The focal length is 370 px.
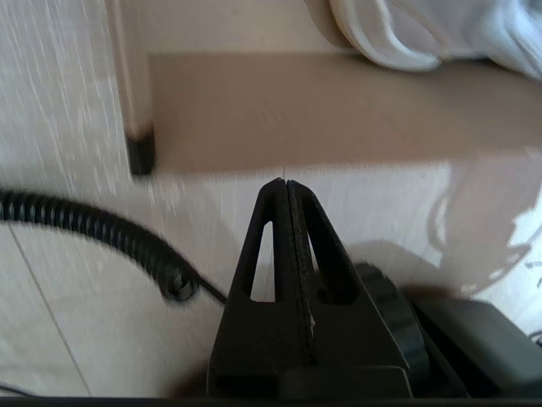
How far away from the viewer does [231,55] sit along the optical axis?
8.99 inches

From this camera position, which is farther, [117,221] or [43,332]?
[43,332]

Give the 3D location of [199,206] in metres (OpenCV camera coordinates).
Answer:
(-0.060, 0.002, 0.303)

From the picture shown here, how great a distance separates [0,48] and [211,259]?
0.736 feet

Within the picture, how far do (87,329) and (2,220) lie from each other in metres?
0.166

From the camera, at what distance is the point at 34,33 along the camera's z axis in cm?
18.4

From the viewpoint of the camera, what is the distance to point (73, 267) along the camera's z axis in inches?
11.42

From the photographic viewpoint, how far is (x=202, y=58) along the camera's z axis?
221 millimetres

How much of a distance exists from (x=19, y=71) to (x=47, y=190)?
0.081 metres

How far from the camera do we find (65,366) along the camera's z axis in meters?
0.360

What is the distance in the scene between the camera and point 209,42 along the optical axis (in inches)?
8.71

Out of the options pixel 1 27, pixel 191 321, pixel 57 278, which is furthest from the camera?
pixel 191 321

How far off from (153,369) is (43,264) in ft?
0.692

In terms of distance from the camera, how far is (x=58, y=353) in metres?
0.345

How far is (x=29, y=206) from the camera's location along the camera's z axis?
21.9 cm

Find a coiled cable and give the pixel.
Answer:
(33, 212)

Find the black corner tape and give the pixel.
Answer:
(140, 155)

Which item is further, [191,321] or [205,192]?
[191,321]

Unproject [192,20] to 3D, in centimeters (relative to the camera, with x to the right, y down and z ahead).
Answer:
(-4.5, -10.5, 21.0)
